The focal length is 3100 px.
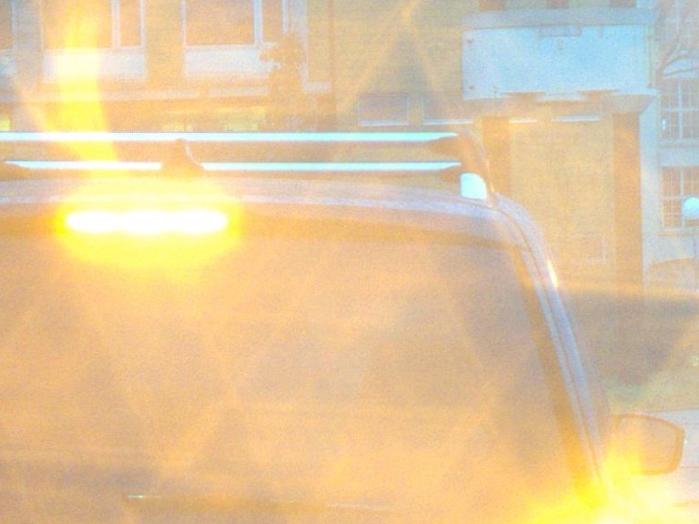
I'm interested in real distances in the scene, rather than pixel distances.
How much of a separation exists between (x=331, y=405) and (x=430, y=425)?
0.52 ft

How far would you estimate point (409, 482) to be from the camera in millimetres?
4764

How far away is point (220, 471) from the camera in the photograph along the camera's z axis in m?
4.78

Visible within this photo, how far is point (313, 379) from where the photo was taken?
4.82 meters

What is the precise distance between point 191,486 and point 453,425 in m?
0.41

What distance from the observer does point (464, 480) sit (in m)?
4.90

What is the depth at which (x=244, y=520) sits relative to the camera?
4773mm

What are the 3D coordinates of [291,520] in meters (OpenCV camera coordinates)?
(-0.09, 0.40, 4.78)

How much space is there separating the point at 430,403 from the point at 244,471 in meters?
0.32

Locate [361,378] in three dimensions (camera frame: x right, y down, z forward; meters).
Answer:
(0.02, 0.18, 4.77)

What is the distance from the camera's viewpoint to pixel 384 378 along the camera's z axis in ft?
15.7

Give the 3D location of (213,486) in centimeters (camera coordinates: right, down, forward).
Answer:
(-21, 34, 474)

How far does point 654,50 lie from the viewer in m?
56.6

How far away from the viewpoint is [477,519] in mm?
4784

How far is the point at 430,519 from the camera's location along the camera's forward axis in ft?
15.8
